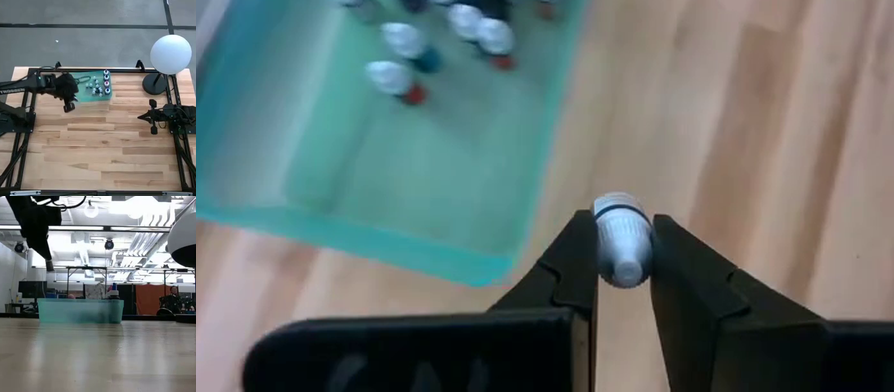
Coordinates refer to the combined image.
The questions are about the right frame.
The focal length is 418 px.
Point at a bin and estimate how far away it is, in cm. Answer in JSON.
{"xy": [376, 174], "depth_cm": 27.5}
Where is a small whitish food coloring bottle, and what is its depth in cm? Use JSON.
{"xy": [621, 238], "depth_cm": 9.7}
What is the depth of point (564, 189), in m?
0.274
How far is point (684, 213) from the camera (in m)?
0.271
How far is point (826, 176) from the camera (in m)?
0.276
